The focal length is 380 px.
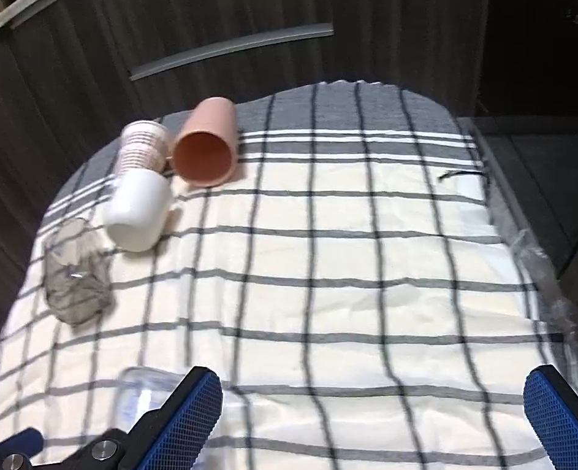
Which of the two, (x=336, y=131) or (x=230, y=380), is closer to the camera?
(x=230, y=380)

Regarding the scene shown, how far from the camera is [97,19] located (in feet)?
2.790

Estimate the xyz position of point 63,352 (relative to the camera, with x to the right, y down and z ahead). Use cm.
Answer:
(-24.5, 11.3, 33.3)

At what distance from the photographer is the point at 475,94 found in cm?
100.0

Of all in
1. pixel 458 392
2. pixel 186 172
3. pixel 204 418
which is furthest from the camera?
pixel 186 172

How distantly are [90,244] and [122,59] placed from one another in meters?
0.838

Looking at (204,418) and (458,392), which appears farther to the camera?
(458,392)

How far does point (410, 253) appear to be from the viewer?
0.318m

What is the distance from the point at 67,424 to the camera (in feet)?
0.915

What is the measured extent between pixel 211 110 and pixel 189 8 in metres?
0.647

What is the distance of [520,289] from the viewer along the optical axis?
26.9 cm

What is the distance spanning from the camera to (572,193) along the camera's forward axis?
55.5cm

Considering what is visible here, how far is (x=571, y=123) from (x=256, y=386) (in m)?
0.665

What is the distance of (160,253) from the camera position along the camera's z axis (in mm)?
390

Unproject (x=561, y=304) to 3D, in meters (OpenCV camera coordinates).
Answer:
(0.462, 0.116, 0.517)

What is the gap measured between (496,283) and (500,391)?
0.313ft

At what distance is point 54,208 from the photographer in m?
0.510
